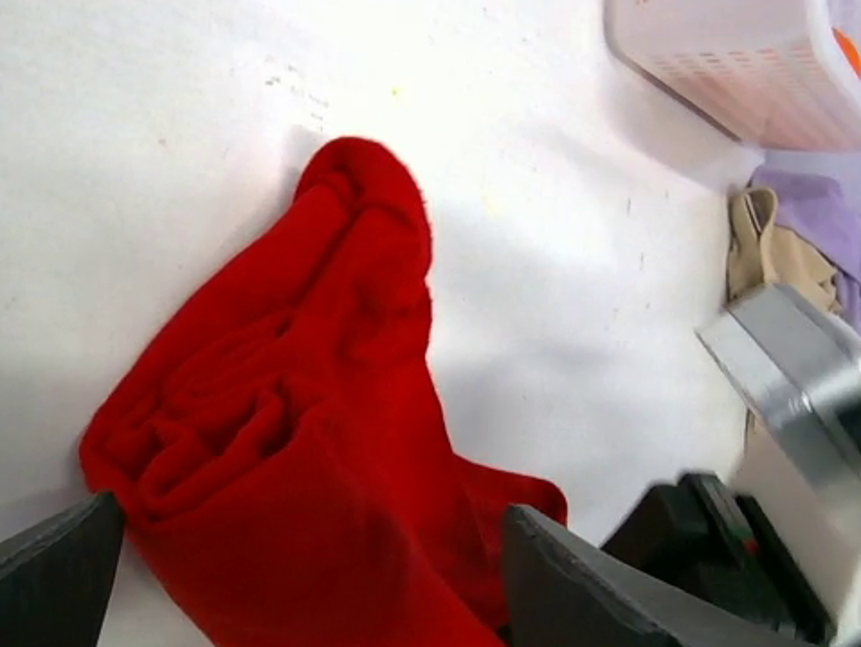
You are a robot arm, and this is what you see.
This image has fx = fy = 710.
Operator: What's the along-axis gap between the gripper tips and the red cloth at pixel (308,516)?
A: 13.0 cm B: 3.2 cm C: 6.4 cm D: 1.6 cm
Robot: D
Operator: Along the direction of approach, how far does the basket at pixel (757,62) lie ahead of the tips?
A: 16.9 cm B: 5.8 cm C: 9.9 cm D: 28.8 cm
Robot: D
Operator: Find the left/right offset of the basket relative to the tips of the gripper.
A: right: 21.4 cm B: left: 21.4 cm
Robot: A
